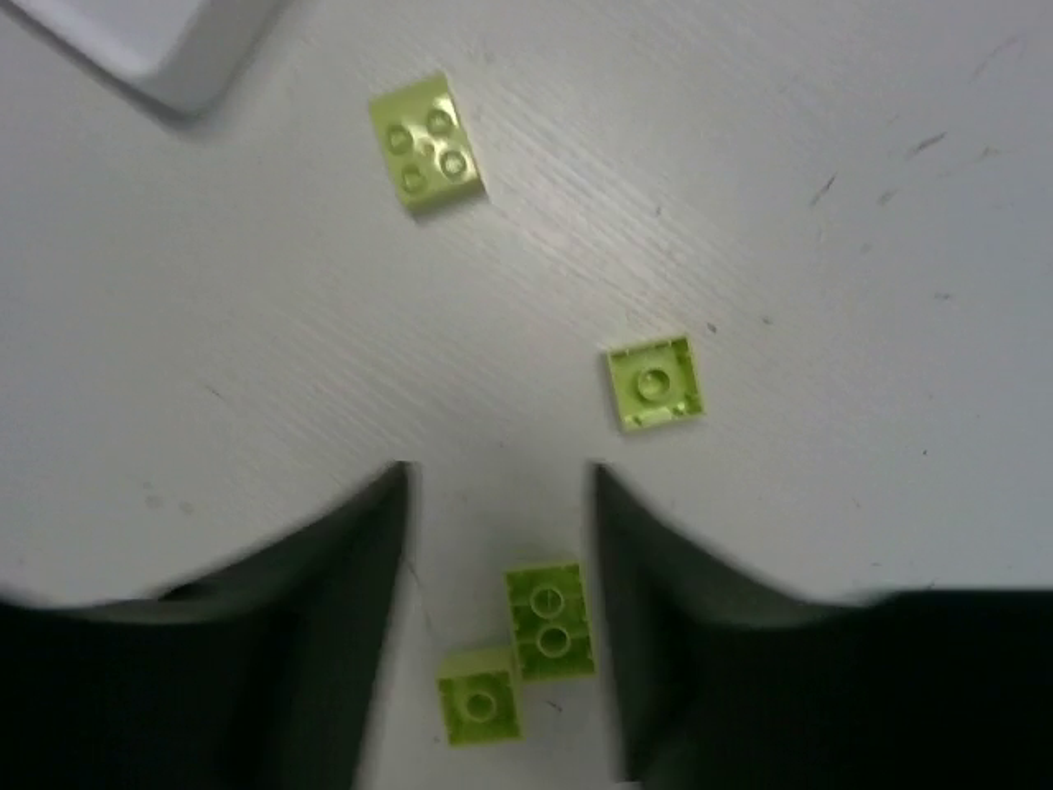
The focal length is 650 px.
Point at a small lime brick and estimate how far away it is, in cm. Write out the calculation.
Pixel: (547, 593)
Edges: (542, 565), (557, 679)
Size in pixels = sqrt((557 - 542)^2 + (679 - 565)^2) = 115 px
True size ≈ 4.6 cm
Depth = focal length * true size / size in pixels = 650 * 4.6 / 115 = 26.0 cm
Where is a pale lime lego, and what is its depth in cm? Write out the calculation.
Pixel: (422, 135)
Edges: (403, 88), (446, 204)
Size in pixels = sqrt((446 - 403)^2 + (204 - 88)^2) = 124 px
True size ≈ 4.5 cm
Depth = focal length * true size / size in pixels = 650 * 4.5 / 124 = 23.6 cm
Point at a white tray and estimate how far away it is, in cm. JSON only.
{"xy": [176, 50], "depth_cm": 22.4}
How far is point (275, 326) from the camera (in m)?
0.268
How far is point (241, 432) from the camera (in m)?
0.272
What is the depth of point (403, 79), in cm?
25.7
